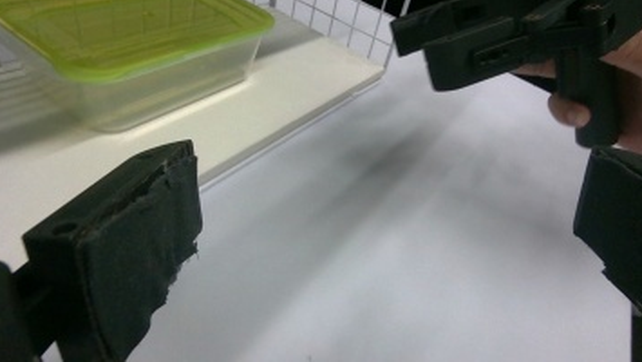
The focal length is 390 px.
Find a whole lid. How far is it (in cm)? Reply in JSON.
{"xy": [122, 17], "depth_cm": 29.0}
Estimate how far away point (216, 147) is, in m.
0.248
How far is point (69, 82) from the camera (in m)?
0.195
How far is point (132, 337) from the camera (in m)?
0.065
